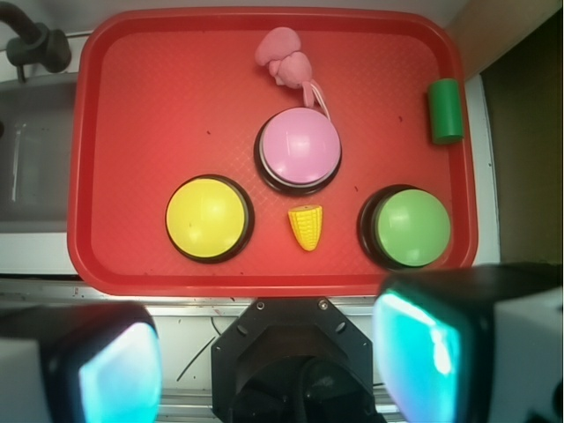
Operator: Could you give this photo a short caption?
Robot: Three round push buttons share a tray with a toy corn cob, a small cylinder and a soft-looking figure.
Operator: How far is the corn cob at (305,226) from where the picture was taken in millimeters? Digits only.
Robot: 268
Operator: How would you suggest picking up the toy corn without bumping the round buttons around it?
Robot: Grip it gently by its sides from above and lift it straight up.
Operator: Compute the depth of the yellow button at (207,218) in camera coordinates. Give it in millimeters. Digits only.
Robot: 257
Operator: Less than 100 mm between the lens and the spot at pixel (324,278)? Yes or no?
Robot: no
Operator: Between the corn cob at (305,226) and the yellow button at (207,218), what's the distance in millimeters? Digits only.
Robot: 89
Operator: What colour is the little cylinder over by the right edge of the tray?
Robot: Green
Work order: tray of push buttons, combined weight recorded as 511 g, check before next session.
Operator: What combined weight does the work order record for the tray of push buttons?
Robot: 511 g
